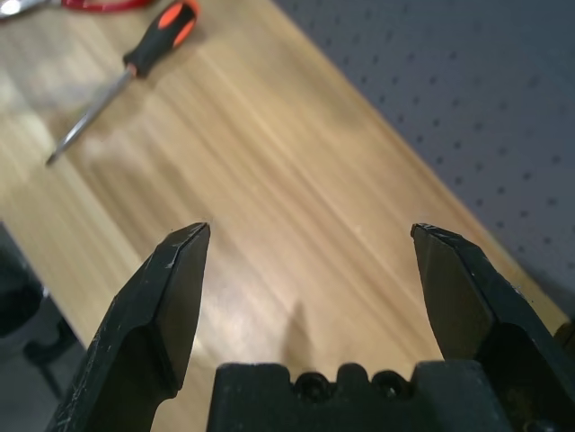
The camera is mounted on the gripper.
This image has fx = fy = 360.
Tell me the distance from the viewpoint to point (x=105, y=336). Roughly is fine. 7 centimeters
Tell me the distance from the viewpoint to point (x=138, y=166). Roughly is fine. 25 centimeters
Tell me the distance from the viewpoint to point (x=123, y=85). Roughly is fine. 28 centimeters
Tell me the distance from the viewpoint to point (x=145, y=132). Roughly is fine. 26 centimeters
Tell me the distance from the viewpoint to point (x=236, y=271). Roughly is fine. 24 centimeters
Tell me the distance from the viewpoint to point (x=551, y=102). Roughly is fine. 21 centimeters
